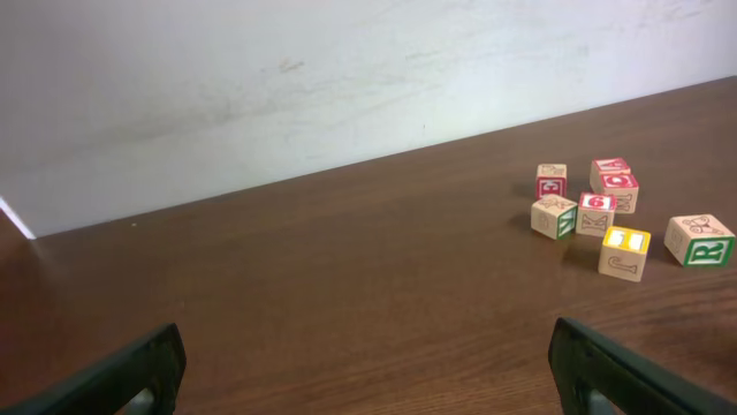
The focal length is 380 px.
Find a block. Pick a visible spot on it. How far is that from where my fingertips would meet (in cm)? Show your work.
Where the fingertips would meet: pixel (365, 340), depth ≈ 9.5 cm
Block: pixel (699, 240), depth ≈ 29.4 cm
Ahead = object depth − fingertip depth = 29.4 − 9.5 = 19.9 cm
Right of the fingertips ≈ 26.3 cm
Down from the fingertips ≈ -0.8 cm
Straight-line distance = √(ahead² + right² + down²) = √(19.9² + 26.3² + (-0.8)²) = 33.0 cm
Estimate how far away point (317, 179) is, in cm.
60.7
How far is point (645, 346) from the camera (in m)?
0.26
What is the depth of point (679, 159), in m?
0.45
